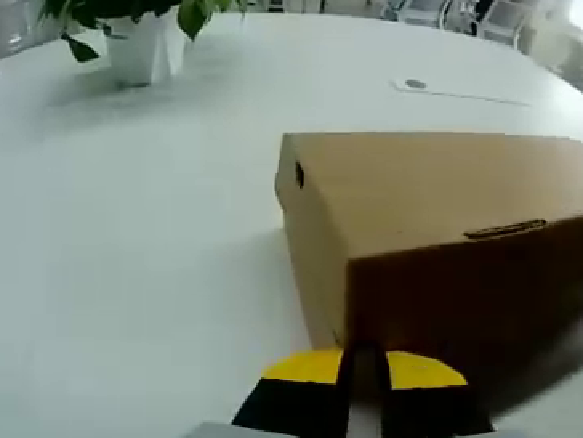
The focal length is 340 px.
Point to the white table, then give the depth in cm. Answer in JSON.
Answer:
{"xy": [79, 225], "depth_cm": 28.7}

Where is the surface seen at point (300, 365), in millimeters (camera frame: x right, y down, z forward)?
(1, 44, 97)

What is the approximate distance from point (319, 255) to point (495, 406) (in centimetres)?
17.4

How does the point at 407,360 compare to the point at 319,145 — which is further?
the point at 319,145

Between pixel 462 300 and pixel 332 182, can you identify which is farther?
pixel 332 182

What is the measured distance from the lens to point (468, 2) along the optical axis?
246.2cm

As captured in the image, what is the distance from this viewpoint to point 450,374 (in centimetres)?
8.3

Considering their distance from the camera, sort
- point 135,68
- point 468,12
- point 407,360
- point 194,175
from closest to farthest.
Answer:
point 407,360 → point 194,175 → point 135,68 → point 468,12

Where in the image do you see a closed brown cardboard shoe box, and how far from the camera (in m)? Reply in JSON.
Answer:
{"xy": [479, 209], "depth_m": 0.113}

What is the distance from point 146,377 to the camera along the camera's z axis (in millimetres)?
196

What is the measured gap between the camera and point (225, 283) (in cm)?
25.3

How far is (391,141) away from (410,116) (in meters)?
0.312

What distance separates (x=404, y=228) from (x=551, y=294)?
3.95 inches

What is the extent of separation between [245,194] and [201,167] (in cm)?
6.8

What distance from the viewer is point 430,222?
0.351ft

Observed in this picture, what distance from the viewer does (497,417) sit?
0.548 feet

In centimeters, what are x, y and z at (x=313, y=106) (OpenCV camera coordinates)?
(2.7, -15.7, 45.7)

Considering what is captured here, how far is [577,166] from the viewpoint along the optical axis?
0.531 feet

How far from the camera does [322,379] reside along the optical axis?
88mm
